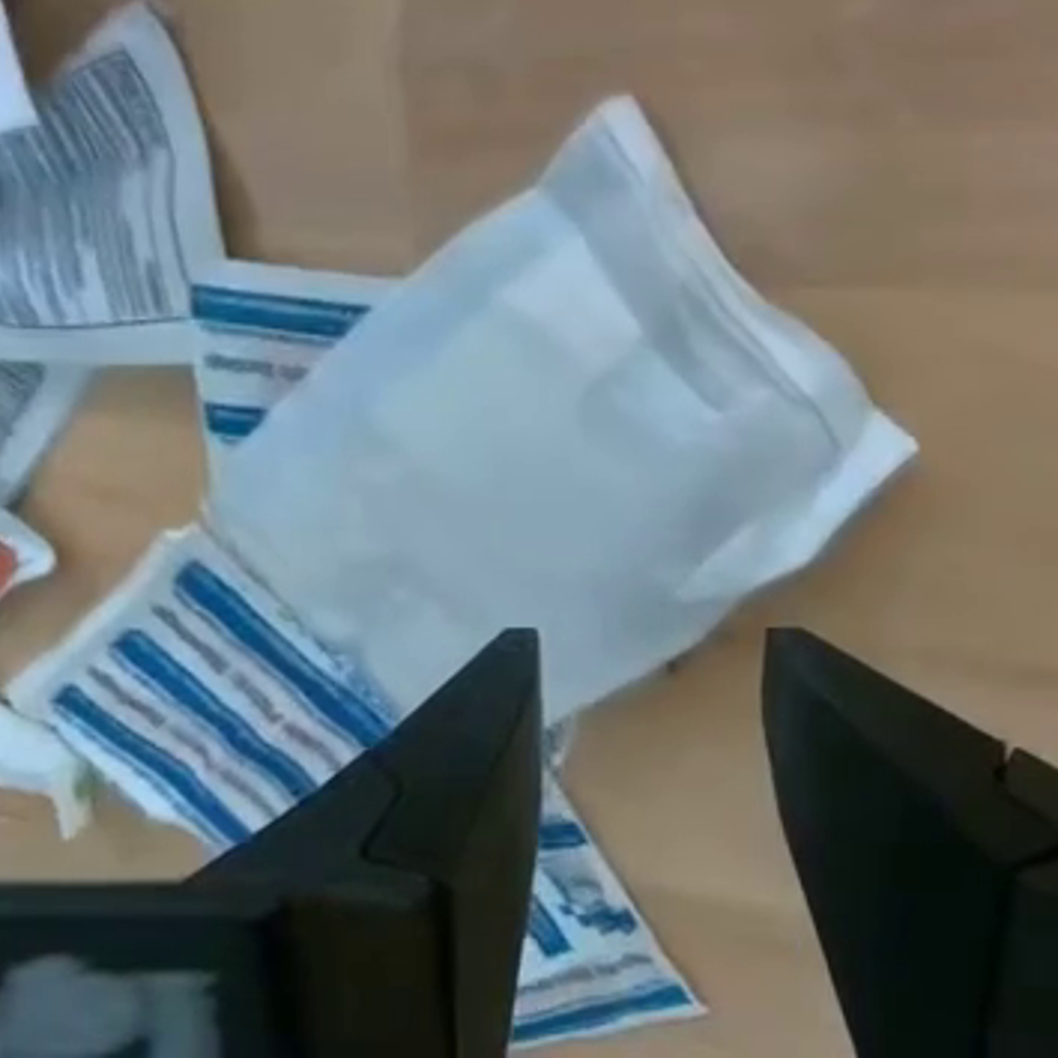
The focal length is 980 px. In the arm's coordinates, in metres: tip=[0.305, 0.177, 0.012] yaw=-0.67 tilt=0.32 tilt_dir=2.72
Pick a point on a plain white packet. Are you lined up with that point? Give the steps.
Plain white packet: pixel (530, 464)
Going straight down, the gripper lands at: (704, 614)
Gap right in the image ~ -0.023 m
Gap up in the image ~ 0.018 m
Image right, in the arm's axes = (cos(yaw), sin(yaw)) = (cos(-0.67), sin(-0.67)) = (0.784, -0.621)
Image up, in the arm's axes = (-sin(yaw), cos(yaw)) = (0.621, 0.784)
Move = gap right * image right + gap up * image up = -0.023 * (0.784, -0.621) + 0.018 * (0.621, 0.784) = (-0.007, 0.028) m
Goal = tip + move = (0.305, 0.177) + (-0.007, 0.028) = (0.298, 0.205) m
Distance to move = sqrt((-0.007)**2 + 0.028**2) = 0.029 m
Lined up (within 0.02 m)? 0.029 >= 0.02, so no
